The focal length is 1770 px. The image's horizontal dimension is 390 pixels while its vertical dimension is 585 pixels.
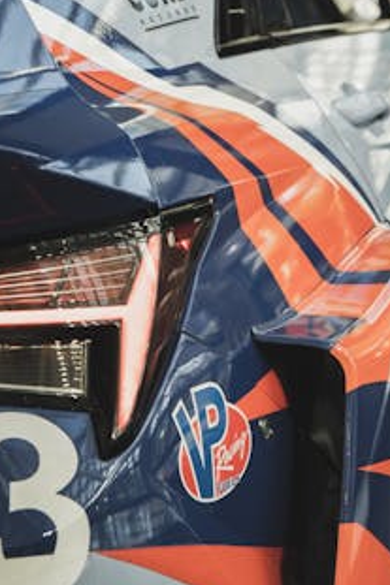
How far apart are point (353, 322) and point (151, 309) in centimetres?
38

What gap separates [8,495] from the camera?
4.77 feet

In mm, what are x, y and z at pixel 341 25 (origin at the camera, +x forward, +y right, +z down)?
(2673, 222, -404)

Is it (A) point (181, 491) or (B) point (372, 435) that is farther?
(B) point (372, 435)

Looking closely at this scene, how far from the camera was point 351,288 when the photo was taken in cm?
198

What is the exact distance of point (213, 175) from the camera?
1748mm

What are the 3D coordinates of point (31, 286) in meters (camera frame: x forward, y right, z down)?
(1.51, -0.14, 0.00)

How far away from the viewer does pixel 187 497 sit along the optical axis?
62.3 inches

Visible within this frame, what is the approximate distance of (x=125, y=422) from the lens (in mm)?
1537

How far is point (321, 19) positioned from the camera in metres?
2.60

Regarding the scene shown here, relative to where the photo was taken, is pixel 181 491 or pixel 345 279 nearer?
pixel 181 491

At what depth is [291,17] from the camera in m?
2.45

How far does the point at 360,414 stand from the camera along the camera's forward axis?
1843 millimetres

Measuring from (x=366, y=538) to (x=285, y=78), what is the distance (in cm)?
64

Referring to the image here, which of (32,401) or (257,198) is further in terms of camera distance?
(257,198)

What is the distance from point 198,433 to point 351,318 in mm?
350

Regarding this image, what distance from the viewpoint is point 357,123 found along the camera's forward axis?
2339 mm

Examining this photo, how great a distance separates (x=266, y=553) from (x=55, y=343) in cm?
34

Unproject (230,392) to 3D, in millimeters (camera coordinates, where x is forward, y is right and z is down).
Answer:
(1670, 34, 94)

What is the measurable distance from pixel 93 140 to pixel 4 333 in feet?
0.66

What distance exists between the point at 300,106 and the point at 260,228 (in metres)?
0.39
